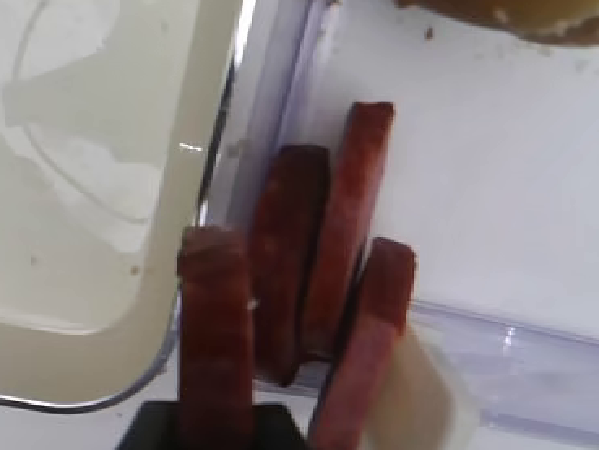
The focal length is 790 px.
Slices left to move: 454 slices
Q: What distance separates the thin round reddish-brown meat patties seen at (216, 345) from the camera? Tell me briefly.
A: 10.1 cm or so.
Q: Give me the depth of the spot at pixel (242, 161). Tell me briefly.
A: Estimated at 21.4 cm.
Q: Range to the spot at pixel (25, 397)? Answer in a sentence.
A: The camera is 20.0 cm from the spot at pixel (25, 397).
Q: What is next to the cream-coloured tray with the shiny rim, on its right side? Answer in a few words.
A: Reddish-brown slices standing on edge
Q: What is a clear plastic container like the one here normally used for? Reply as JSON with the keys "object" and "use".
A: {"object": "clear plastic container", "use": "holding or storing things"}
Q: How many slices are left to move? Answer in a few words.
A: 454 slices
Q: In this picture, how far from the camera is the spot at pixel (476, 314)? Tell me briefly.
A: Around 23.8 cm.
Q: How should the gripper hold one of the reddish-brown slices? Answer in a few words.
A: Gently, by its flat sides
